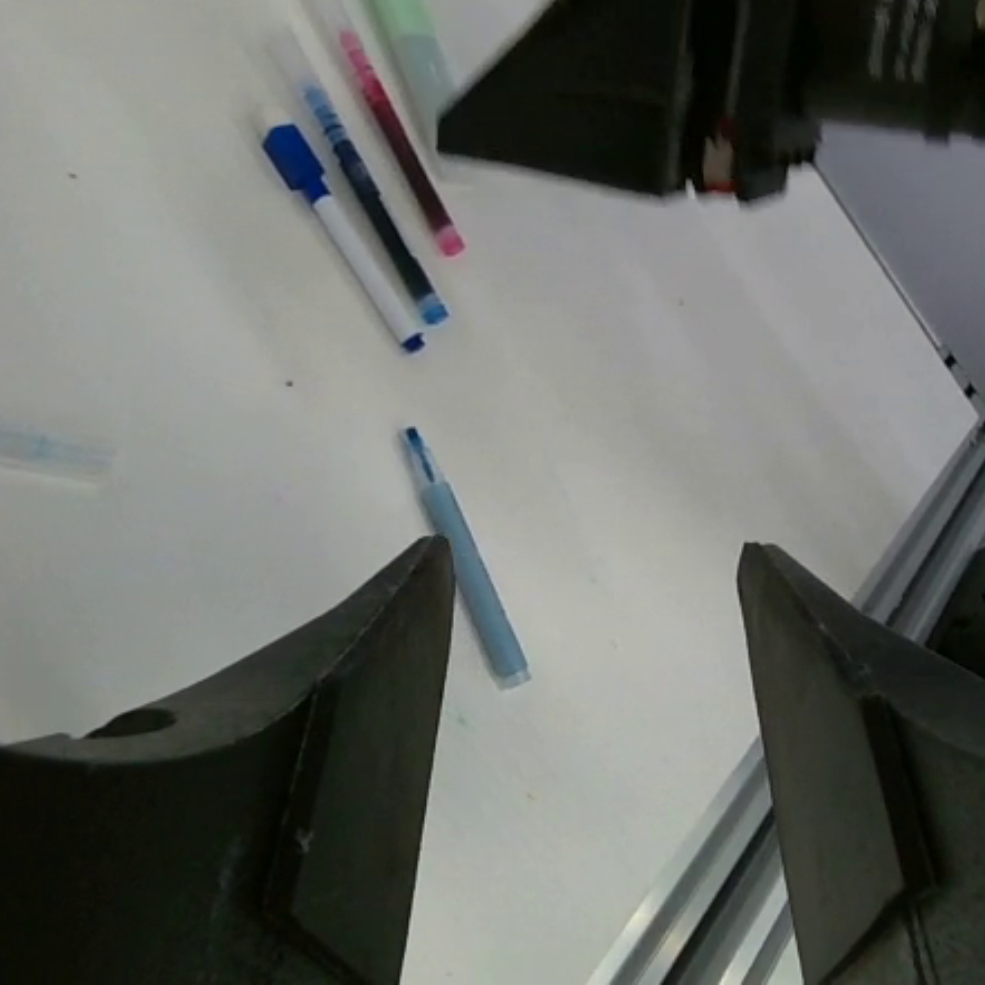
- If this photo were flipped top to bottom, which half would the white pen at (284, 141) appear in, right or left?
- Left.
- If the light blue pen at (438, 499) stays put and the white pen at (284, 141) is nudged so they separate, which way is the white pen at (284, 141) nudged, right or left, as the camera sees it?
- Left.
